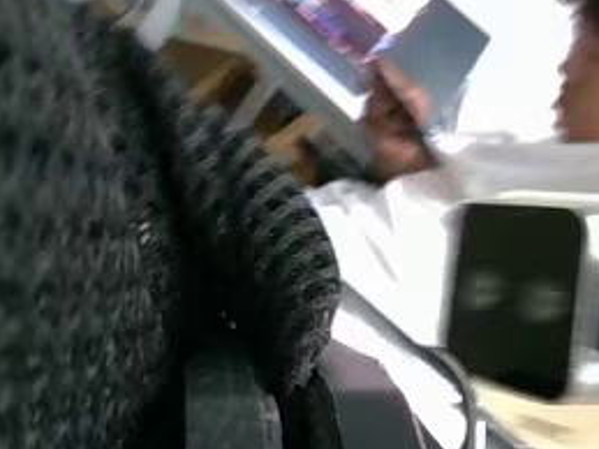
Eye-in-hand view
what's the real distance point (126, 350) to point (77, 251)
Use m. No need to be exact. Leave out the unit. 0.01
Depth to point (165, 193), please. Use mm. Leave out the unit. 86
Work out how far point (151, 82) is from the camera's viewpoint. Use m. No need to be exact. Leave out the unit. 0.09
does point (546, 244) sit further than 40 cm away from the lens no
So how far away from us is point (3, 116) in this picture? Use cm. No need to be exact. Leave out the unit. 6
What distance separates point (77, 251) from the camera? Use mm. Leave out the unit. 65
